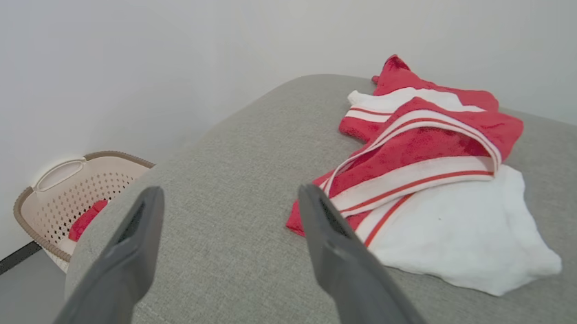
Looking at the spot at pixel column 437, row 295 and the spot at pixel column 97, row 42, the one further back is the spot at pixel column 97, row 42.
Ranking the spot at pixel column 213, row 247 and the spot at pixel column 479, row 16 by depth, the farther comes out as the spot at pixel column 479, row 16.
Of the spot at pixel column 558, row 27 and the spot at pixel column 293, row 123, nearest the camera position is the spot at pixel column 293, row 123.
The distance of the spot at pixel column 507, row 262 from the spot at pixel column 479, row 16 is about 0.482 m.
